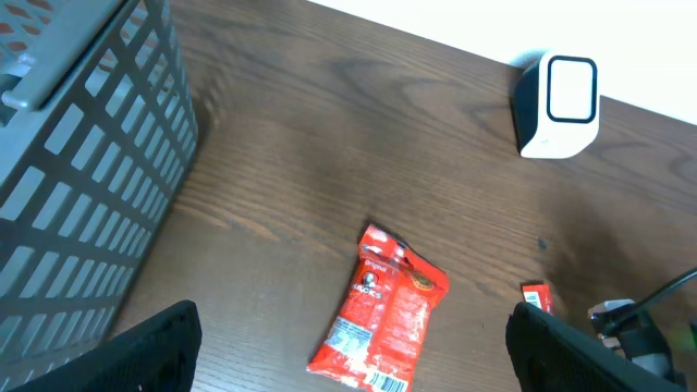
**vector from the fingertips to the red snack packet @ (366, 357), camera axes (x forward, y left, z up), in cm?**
(26.4, -1.6, -13.1)

